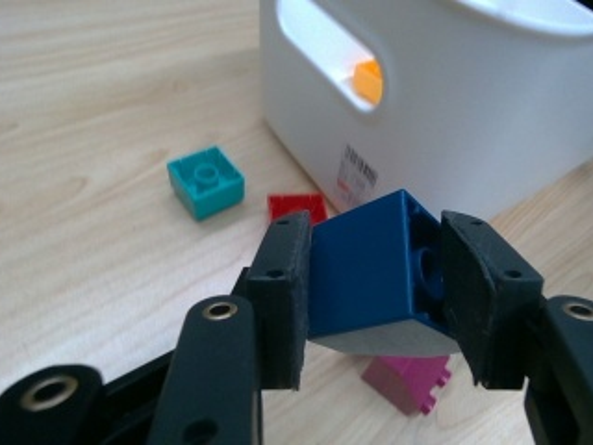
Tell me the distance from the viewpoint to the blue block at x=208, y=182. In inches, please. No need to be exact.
I'd say 9 in.
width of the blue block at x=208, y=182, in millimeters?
35 mm wide.
